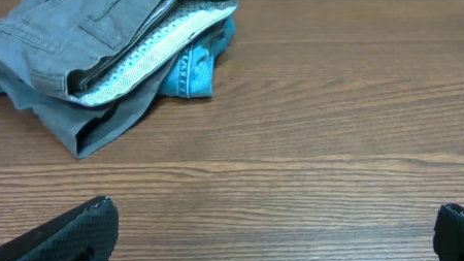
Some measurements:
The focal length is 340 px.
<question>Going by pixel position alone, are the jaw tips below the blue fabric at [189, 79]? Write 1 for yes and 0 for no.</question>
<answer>1.</answer>
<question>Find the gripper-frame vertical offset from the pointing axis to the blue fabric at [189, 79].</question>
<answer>It's 69mm down in the gripper's frame.</answer>
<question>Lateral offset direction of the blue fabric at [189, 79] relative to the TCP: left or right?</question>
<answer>From what I can see, left.</answer>
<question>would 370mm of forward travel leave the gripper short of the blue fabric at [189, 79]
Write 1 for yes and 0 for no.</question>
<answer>0</answer>
